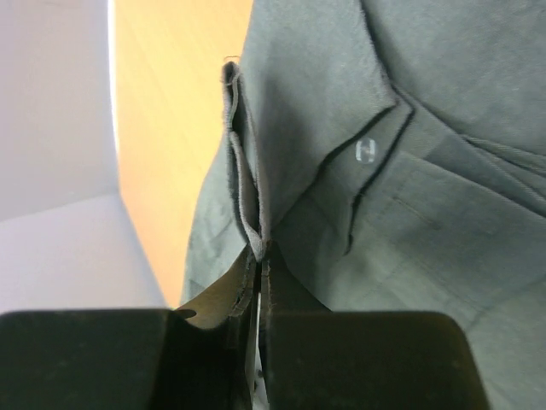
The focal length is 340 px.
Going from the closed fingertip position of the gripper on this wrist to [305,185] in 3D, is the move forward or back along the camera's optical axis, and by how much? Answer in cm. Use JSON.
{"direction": "forward", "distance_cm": 3.3}

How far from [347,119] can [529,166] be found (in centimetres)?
7.1

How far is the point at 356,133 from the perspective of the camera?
0.481 ft

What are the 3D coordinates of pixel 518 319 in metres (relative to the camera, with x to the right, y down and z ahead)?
(0.085, 0.039, 0.116)

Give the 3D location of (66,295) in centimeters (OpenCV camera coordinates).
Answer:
(-45.4, 19.1, 72.9)

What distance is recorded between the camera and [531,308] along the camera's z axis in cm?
11.1

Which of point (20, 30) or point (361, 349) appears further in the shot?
point (20, 30)

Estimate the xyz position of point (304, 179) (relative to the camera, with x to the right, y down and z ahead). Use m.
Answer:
(0.016, -0.015, 0.181)

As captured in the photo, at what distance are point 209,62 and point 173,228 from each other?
292 mm

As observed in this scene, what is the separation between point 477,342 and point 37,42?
1.819 ft

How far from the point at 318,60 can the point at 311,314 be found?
5.79 inches

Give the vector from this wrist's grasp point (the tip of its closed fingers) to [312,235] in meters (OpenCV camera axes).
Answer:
(0.027, -0.003, 0.045)

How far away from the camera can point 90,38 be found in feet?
1.511

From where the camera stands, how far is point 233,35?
225mm

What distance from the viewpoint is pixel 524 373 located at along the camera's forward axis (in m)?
0.121

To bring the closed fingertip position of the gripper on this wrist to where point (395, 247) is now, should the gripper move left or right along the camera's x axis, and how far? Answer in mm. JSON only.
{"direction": "right", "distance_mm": 59}

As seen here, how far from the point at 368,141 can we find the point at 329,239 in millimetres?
63

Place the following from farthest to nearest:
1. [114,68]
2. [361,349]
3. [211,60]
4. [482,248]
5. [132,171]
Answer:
[132,171], [114,68], [211,60], [482,248], [361,349]

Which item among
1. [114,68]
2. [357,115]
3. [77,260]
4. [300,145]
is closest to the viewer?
[357,115]

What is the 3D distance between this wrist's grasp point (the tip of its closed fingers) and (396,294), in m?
0.068

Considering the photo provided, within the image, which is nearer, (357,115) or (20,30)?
(357,115)

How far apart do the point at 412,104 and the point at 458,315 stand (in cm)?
8.6

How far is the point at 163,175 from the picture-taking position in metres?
0.463

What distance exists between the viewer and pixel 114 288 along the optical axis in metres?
0.770

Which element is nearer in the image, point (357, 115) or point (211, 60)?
point (357, 115)

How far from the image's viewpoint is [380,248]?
15.9 cm

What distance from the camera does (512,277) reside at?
11.2 cm
